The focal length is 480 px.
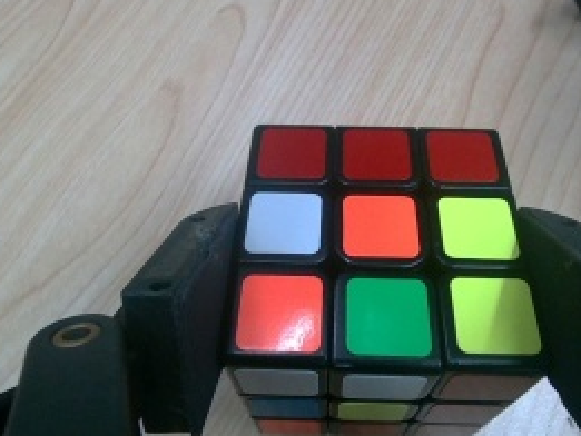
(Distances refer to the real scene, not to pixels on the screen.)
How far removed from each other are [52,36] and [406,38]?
5.30 inches

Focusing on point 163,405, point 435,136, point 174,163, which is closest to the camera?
point 163,405

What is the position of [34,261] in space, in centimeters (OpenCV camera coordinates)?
(-8.1, 1.4, 16.1)

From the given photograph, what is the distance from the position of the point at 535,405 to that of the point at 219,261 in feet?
0.352

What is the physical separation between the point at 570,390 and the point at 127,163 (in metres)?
0.147

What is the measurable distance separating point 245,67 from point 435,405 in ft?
0.446

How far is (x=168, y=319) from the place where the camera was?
70 millimetres

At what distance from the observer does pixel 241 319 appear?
0.087 metres

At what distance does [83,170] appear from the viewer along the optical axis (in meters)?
0.171

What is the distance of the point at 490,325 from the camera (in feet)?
0.273

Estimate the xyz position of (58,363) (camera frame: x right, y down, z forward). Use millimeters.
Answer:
(-30, 19, 65)

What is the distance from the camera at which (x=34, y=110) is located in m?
0.181

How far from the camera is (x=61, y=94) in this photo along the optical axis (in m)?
0.183

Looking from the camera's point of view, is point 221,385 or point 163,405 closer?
point 163,405

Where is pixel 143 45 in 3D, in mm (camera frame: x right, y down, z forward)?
(-55, -65, 188)

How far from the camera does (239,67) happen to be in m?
0.182

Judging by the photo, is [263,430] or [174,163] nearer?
[263,430]

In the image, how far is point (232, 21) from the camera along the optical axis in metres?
0.190

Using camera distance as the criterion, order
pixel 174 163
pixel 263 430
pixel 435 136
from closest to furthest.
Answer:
pixel 435 136 < pixel 263 430 < pixel 174 163

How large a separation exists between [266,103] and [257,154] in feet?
0.254

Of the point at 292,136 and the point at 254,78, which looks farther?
the point at 254,78

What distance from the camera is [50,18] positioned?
195mm

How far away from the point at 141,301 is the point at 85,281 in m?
0.098
